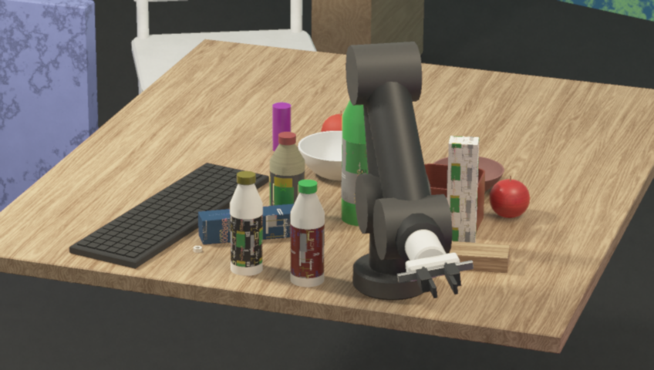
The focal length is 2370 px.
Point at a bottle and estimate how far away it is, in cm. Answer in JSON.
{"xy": [307, 237], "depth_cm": 374.9}
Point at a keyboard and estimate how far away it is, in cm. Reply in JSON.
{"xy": [163, 217], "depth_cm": 399.8}
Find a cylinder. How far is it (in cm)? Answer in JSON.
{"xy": [281, 121], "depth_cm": 430.5}
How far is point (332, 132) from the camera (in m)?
4.280
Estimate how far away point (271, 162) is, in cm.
398.8
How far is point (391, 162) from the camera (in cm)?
365.3
